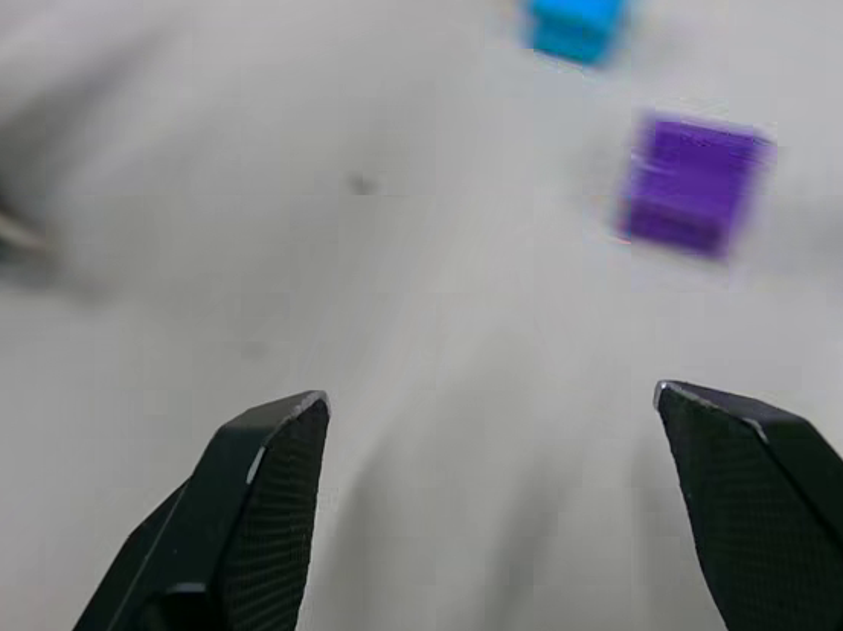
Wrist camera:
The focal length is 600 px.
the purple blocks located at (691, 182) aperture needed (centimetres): 3.1
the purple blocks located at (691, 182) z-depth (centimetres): 15.7
